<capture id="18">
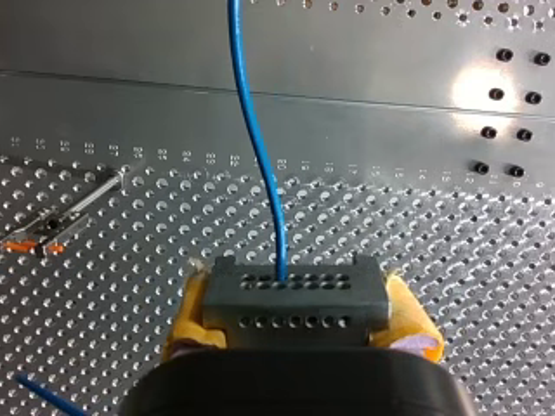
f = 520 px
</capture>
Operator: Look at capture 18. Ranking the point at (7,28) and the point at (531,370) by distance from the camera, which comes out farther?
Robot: the point at (531,370)
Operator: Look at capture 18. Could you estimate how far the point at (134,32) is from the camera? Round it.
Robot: 41 centimeters
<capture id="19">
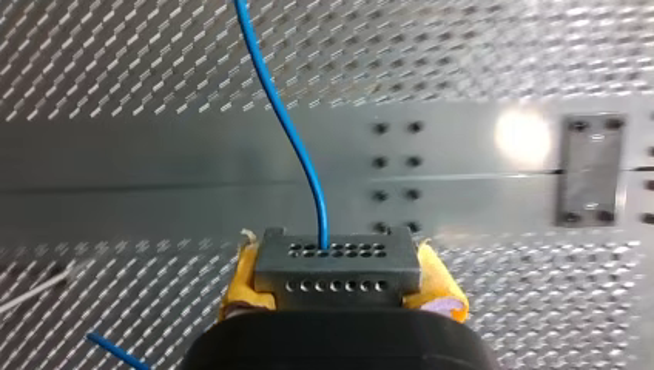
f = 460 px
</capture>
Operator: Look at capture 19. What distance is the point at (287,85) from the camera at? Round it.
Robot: 41 centimeters
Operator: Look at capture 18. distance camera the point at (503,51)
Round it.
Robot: 41 centimeters
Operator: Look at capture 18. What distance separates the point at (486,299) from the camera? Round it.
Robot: 47 centimeters
